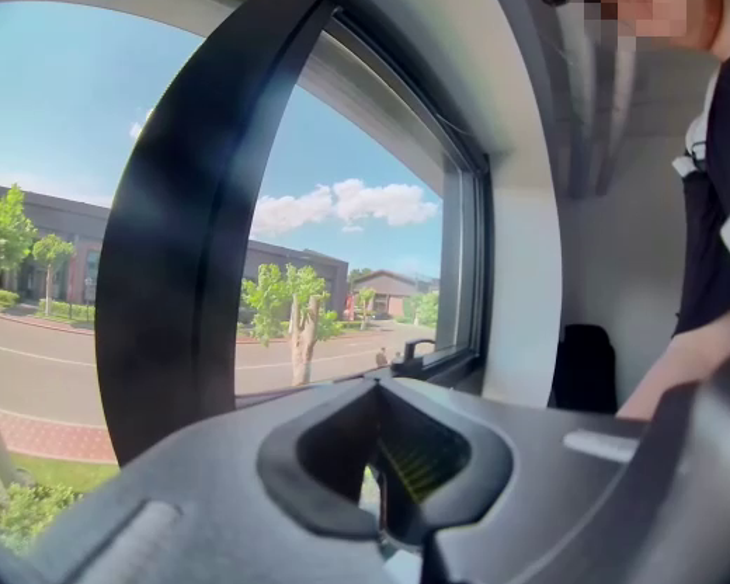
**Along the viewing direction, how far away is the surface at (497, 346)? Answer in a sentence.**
The surface at (497, 346) lies at roughly 666 millimetres from the camera.

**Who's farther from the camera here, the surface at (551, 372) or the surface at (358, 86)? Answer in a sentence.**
Of the surface at (551, 372) and the surface at (358, 86), the one farther from the camera is the surface at (551, 372).

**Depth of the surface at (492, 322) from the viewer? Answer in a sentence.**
The surface at (492, 322) has a depth from the camera of 685 millimetres.

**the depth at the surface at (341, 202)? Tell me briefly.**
The depth at the surface at (341, 202) is 493 millimetres.

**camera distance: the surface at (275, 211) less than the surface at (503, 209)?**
Yep

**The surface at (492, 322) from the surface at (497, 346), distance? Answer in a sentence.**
From the surface at (492, 322) to the surface at (497, 346) it is 87 millimetres.

